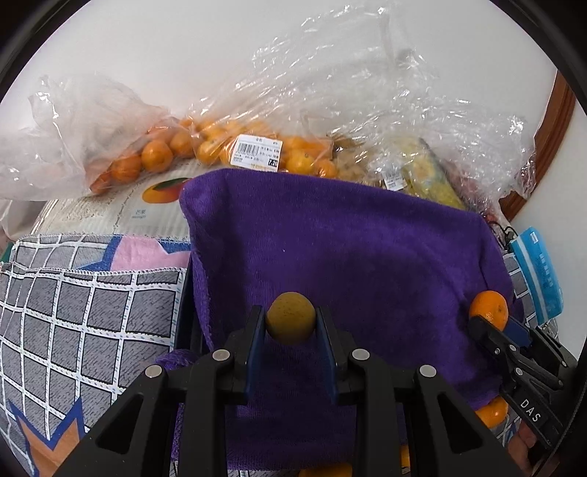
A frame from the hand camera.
the yellow fruit at (290,321) breadth: 2.5cm
the yellow fruit at (290,321) depth: 10.7cm
